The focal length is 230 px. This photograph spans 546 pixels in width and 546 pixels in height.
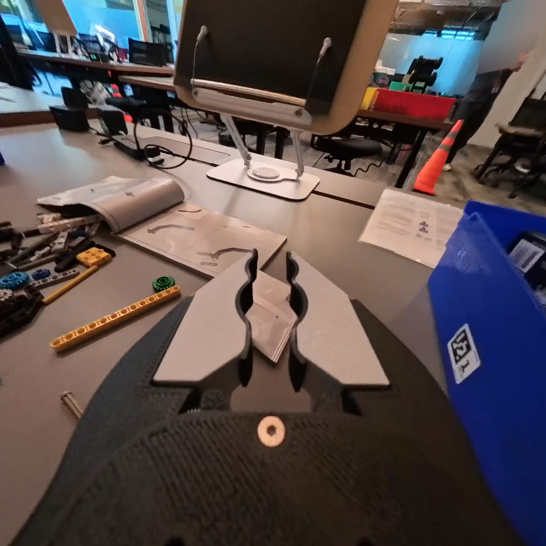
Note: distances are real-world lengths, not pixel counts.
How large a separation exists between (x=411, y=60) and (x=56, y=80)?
6.430m

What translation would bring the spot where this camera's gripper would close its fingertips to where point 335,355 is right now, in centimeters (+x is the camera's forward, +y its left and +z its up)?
(-8.2, -1.9, -4.0)

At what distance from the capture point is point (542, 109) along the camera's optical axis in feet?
10.135

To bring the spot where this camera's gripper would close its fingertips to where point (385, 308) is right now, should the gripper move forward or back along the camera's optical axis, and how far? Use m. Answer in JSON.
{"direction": "forward", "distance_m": 0.098}

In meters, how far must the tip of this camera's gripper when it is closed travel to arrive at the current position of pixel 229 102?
0.343

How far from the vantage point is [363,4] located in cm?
29.4

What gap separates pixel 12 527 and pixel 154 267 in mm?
199

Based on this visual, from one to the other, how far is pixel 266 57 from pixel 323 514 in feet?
1.565

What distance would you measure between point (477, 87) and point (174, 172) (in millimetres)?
4261

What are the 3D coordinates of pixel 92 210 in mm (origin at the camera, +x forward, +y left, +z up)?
(321, 253, 88)

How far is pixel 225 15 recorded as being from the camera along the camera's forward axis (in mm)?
356

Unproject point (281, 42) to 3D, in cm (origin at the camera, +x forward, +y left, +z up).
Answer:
(33.4, -1.3, 33.6)

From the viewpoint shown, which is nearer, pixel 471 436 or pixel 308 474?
pixel 308 474

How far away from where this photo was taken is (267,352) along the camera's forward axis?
18.9cm

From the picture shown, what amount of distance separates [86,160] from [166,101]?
2037mm

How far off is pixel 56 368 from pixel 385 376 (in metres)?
0.223

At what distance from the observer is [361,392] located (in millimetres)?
61

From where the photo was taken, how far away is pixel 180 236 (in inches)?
12.04

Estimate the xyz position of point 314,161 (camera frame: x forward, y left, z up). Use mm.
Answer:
(3164, -575, 1534)

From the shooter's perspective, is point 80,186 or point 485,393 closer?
point 485,393

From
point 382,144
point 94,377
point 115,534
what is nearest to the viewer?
point 115,534

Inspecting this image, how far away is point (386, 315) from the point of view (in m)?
0.244

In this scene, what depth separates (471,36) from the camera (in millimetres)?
4236

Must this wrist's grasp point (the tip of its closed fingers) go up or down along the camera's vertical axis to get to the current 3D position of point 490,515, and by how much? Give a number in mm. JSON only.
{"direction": "down", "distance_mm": 59}

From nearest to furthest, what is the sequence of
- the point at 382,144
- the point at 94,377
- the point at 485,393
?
the point at 485,393
the point at 94,377
the point at 382,144

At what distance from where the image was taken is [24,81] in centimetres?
115.4

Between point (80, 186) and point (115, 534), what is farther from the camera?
point (80, 186)
